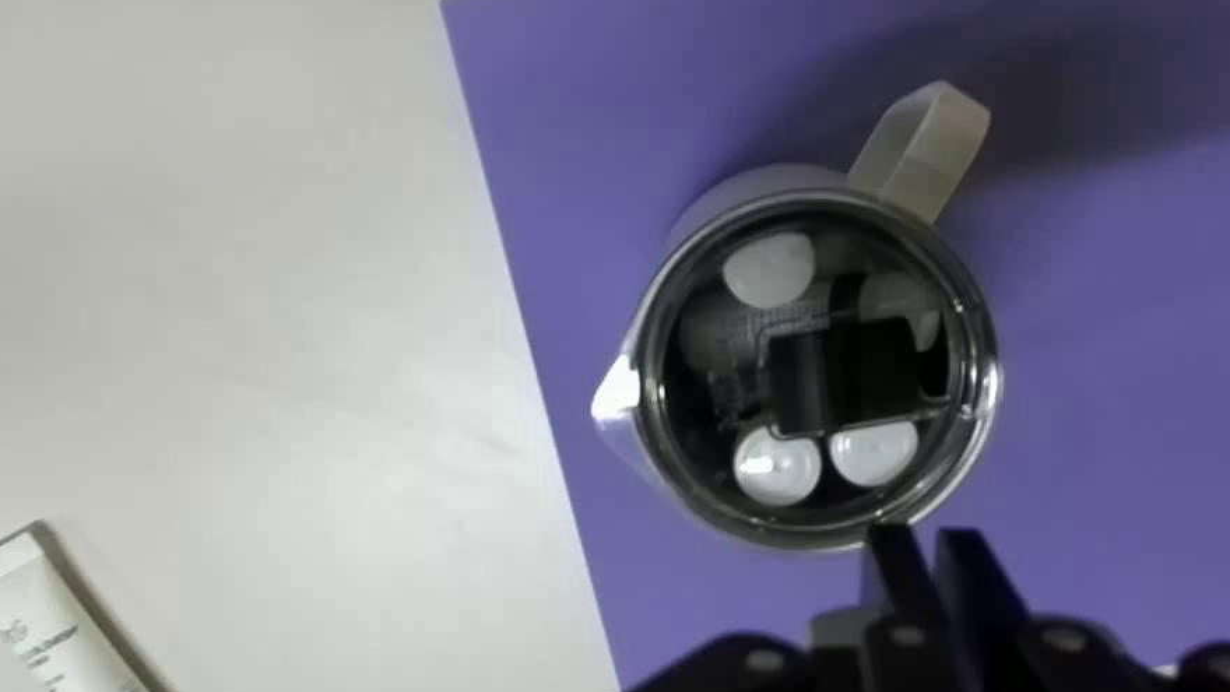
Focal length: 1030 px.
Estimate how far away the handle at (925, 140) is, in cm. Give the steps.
Real size ≈ 3.0 cm
Edge pixels: (889, 203), (956, 88)
Apparent size = sqrt((956 - 889)^2 + (203 - 88)^2) = 133 px
Depth = focal length * real size / apparent size = 1030 * 3.0 / 133 = 23.2 cm
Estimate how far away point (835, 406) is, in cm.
23.5
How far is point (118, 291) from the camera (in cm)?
31.6
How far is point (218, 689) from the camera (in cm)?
36.8
